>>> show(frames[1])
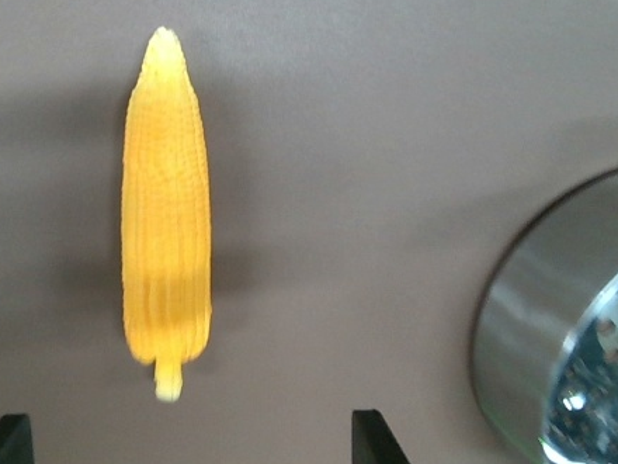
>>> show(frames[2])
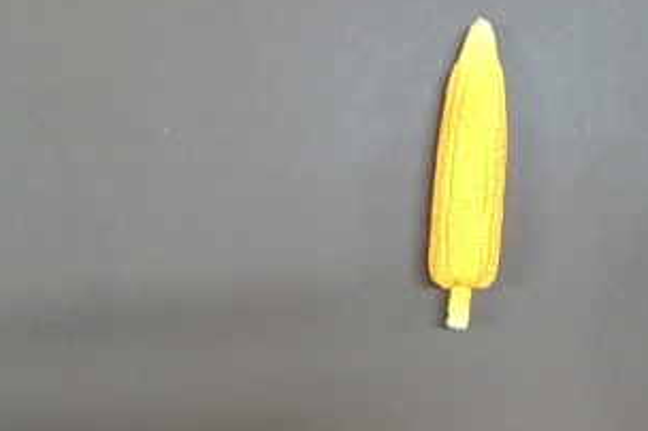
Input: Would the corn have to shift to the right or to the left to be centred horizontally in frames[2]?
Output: left
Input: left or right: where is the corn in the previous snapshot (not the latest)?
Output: left
